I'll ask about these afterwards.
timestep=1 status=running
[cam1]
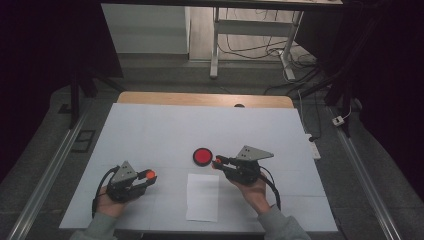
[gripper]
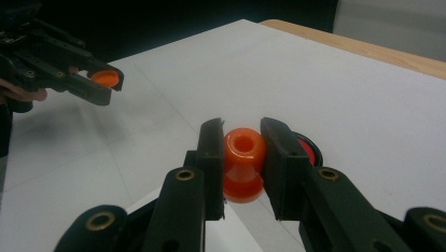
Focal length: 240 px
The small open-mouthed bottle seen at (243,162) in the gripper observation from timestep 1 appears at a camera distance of 8.9 cm.
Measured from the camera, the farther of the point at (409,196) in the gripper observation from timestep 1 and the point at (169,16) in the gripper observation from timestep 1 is the point at (169,16) in the gripper observation from timestep 1.
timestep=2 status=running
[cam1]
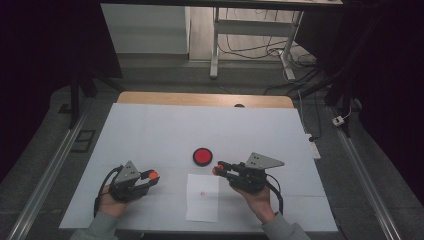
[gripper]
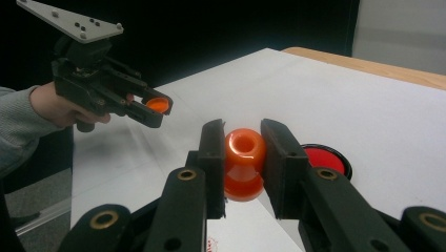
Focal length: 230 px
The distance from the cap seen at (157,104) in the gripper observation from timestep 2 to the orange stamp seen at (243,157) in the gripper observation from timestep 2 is 22.5 cm.
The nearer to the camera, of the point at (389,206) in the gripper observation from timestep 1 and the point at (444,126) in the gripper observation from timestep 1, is the point at (389,206) in the gripper observation from timestep 1.
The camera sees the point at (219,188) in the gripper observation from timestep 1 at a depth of 7.5 cm.
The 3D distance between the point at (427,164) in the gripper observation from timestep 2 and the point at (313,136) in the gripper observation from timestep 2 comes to 11.2 cm.
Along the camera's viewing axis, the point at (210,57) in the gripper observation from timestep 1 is 42.6 cm out.
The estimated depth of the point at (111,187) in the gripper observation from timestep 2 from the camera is 27.8 cm.
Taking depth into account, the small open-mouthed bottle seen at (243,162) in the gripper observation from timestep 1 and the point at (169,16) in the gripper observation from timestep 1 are 70.7 cm apart.
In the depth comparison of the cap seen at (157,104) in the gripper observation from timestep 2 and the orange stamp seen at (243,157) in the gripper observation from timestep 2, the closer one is the orange stamp.
